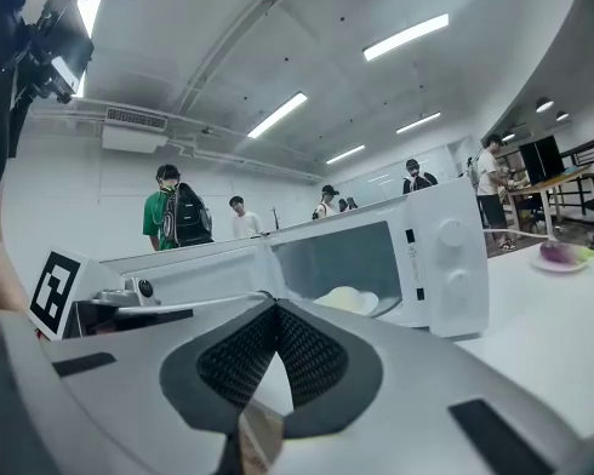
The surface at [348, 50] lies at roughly 6.3 ft from the camera.
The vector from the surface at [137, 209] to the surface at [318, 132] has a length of 14.3 ft.
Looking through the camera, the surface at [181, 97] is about 6.4 ft away.
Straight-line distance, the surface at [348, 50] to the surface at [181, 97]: 8.9 ft.
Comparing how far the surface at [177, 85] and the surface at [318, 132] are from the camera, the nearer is the surface at [177, 85].
